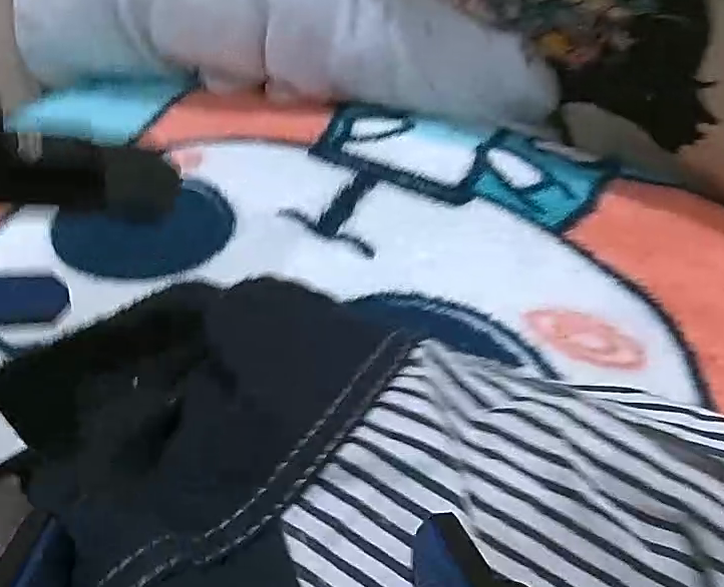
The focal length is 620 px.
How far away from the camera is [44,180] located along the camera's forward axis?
10.9cm

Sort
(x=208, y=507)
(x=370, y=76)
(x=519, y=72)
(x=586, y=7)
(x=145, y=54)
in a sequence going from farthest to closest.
(x=145, y=54) → (x=370, y=76) → (x=519, y=72) → (x=586, y=7) → (x=208, y=507)

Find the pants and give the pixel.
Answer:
(503, 570)

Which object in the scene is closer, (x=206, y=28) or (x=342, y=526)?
(x=342, y=526)

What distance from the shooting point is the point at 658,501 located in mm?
139

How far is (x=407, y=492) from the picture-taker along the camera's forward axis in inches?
5.26

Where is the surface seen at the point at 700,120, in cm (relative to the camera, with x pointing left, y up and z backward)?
(-16.1, 8.2, -25.0)

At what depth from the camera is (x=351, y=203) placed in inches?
11.12

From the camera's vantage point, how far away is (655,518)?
0.137 metres

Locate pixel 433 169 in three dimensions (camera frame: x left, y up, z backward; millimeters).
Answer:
(-37, 62, -304)

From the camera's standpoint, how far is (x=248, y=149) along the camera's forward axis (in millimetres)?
335

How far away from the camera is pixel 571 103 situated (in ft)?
1.001

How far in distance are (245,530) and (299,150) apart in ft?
0.804

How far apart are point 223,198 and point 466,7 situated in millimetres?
167

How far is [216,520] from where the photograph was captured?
0.123 metres

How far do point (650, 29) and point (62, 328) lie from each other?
274 mm

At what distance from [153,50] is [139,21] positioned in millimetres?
27

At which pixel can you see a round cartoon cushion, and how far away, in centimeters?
(704, 269), 23.7 centimeters

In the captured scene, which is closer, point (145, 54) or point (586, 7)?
point (586, 7)
